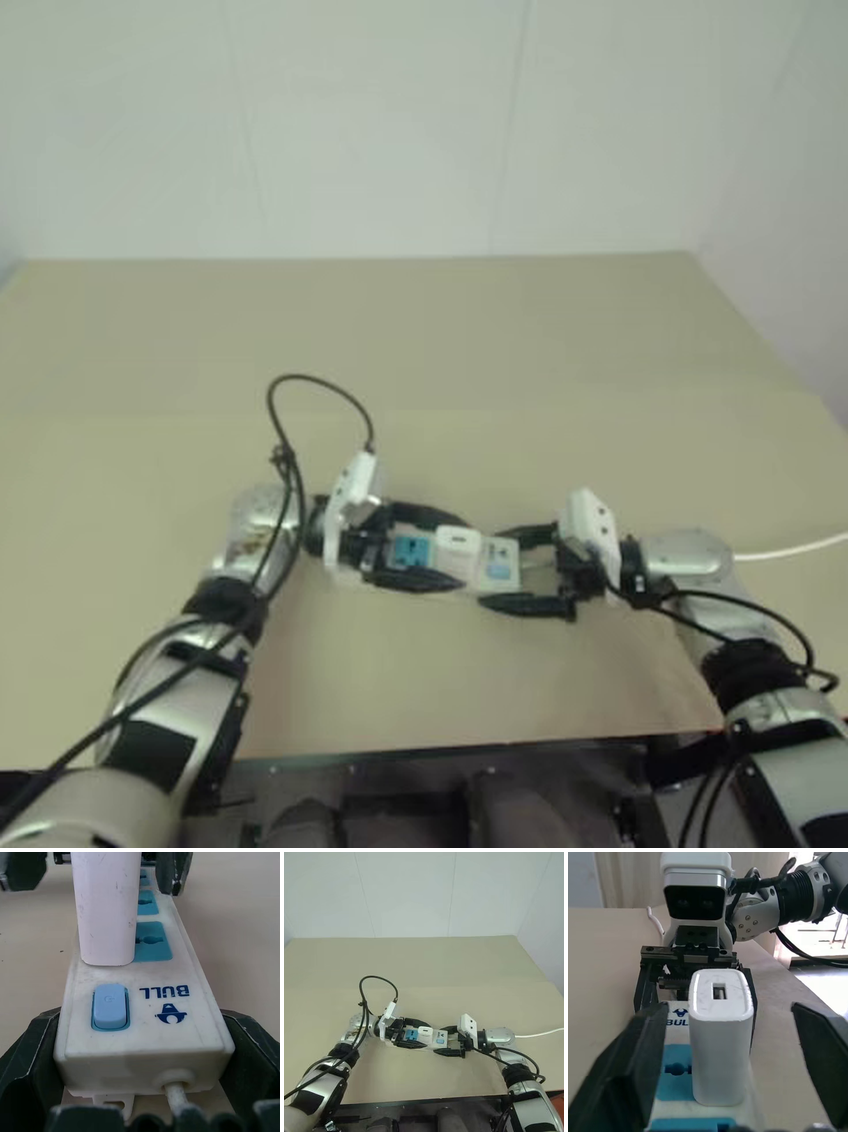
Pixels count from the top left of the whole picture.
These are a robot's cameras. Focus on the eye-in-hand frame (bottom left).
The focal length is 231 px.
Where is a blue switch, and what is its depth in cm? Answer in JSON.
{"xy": [108, 1006], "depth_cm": 7.6}
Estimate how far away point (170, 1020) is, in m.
0.074
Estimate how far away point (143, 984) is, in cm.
8.5
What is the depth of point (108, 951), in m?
0.088
